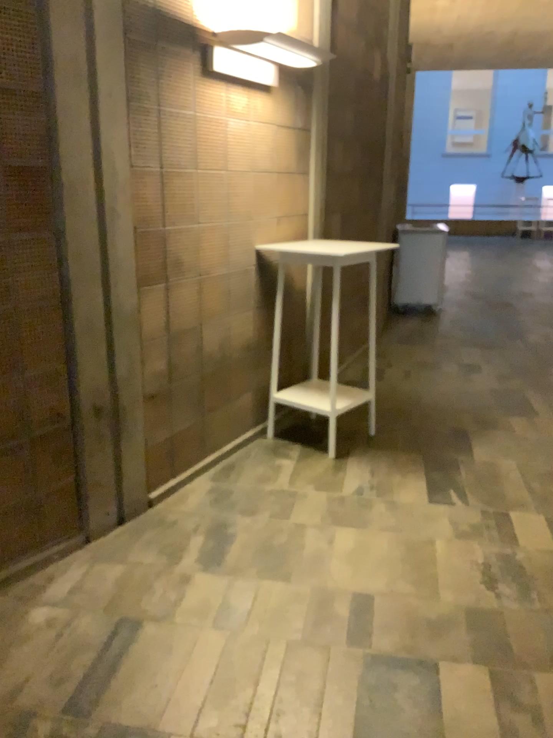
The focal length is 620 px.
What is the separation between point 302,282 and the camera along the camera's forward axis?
162 inches

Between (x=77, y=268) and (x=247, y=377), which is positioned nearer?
(x=77, y=268)

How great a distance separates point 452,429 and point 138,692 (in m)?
2.63

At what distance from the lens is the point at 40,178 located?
2215 millimetres

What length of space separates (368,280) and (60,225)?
1.80 meters

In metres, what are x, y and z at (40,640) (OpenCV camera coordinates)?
(-0.80, 0.95, 2.11)

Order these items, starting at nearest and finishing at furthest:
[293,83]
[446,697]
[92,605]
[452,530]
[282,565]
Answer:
1. [446,697]
2. [92,605]
3. [282,565]
4. [452,530]
5. [293,83]

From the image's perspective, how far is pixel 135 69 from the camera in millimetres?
2520

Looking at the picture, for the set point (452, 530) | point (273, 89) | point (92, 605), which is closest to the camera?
point (92, 605)

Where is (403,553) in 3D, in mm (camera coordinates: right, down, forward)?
(543, 817, 2623)

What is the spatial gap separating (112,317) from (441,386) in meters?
2.89

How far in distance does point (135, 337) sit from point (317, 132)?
2.13 metres

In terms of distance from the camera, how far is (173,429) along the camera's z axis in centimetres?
307

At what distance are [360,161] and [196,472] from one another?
2.83 metres

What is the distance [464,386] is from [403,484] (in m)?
1.73

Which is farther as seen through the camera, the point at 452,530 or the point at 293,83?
the point at 293,83

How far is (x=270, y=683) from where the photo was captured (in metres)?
1.95

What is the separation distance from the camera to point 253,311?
3.62 m

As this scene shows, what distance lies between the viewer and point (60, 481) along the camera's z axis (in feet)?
8.33

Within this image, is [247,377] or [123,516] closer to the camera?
[123,516]

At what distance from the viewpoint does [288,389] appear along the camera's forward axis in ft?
12.5

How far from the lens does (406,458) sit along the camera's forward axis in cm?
354

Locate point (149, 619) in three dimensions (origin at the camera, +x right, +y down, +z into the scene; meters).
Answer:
(-0.45, 0.93, 2.21)
